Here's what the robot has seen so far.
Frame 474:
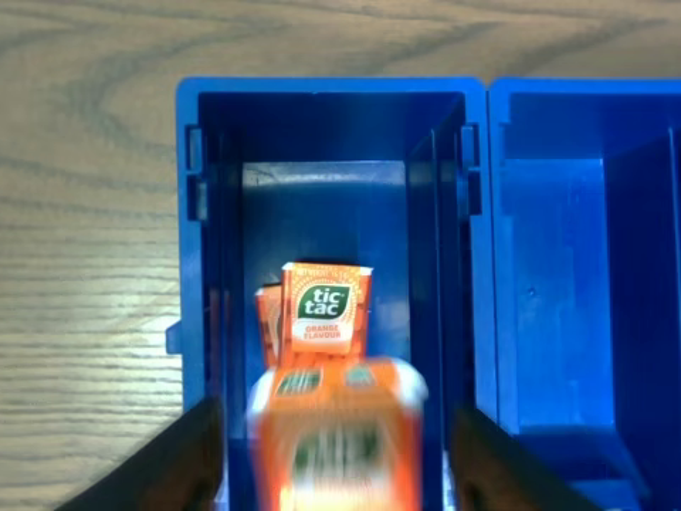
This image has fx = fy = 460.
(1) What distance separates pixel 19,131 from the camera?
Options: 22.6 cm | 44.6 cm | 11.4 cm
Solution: 22.6 cm
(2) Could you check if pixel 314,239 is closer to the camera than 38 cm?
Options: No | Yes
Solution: Yes
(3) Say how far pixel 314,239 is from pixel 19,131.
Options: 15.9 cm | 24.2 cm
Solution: 15.9 cm
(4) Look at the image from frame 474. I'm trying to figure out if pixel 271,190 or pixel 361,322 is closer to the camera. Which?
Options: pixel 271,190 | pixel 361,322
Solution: pixel 361,322
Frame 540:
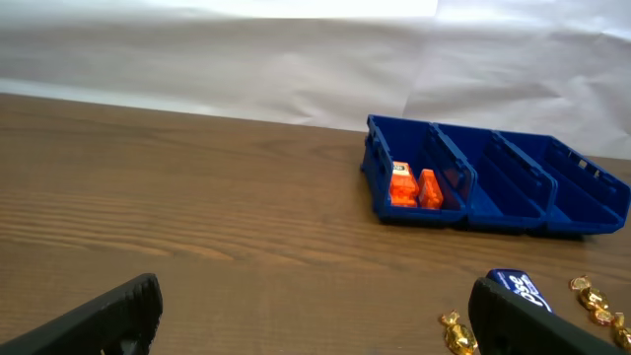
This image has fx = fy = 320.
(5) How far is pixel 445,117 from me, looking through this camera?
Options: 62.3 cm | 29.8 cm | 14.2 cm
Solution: 62.3 cm
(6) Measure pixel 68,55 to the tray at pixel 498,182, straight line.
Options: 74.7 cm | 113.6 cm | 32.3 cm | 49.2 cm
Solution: 74.7 cm
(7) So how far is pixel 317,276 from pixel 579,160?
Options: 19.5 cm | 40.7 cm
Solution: 40.7 cm
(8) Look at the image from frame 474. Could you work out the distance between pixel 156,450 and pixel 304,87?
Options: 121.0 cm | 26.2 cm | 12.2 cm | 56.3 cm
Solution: 12.2 cm
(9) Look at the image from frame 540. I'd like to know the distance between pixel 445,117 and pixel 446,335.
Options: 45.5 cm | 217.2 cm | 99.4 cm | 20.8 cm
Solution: 45.5 cm
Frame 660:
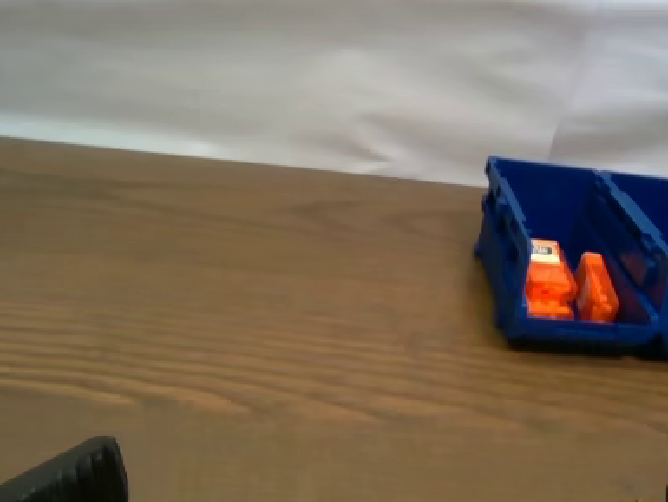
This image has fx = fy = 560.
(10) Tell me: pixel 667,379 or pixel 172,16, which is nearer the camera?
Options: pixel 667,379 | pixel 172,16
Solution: pixel 667,379
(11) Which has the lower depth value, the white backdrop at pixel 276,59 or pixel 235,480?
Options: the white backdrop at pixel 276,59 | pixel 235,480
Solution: pixel 235,480
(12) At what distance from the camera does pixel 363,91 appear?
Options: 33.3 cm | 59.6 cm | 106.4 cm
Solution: 59.6 cm
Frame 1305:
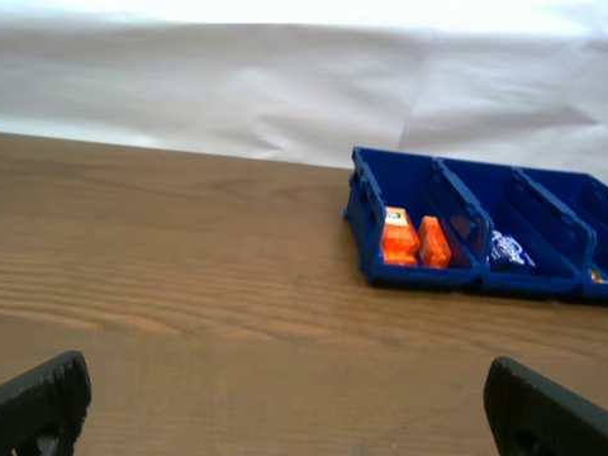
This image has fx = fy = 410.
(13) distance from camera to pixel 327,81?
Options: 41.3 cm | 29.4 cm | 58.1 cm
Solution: 58.1 cm
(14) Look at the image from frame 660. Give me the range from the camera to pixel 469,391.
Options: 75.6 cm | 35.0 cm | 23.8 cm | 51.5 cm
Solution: 35.0 cm
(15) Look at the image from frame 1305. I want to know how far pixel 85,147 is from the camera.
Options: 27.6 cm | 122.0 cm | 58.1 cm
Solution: 58.1 cm
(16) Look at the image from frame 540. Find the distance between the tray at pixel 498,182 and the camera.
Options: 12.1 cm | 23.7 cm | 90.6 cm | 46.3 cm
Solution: 46.3 cm
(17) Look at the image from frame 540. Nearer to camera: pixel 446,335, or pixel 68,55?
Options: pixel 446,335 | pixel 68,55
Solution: pixel 446,335
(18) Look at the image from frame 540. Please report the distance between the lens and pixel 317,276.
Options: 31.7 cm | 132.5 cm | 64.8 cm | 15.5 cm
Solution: 31.7 cm
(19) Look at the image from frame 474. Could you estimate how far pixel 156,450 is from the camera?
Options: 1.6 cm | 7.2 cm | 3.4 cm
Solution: 7.2 cm
